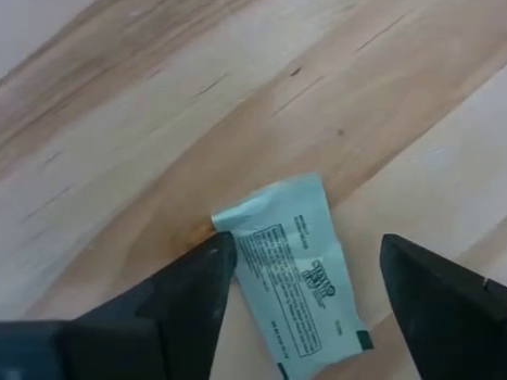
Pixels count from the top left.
the single packet target offset from the fingertips: Left 0.4 centimetres, down 0.5 centimetres and back 0.8 centimetres.
